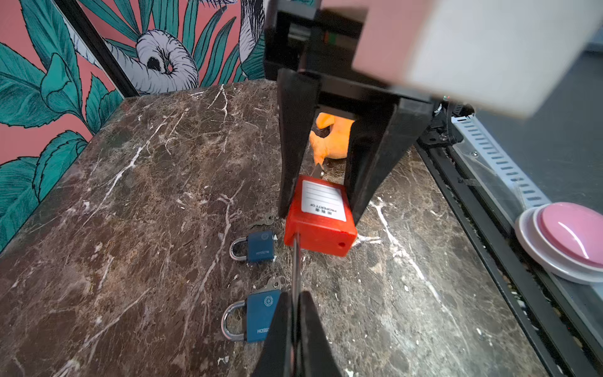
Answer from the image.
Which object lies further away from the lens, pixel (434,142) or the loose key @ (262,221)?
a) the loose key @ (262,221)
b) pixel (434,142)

b)

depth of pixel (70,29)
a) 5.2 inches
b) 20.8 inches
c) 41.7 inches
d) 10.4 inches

b)

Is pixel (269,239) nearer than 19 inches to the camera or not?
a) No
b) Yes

b)

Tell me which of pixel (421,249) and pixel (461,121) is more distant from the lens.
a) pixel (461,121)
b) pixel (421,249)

a)

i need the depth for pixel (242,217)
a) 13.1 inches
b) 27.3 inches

a)

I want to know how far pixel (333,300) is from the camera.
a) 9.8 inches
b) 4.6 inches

a)

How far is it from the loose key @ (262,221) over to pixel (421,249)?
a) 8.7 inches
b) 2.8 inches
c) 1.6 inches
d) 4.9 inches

a)

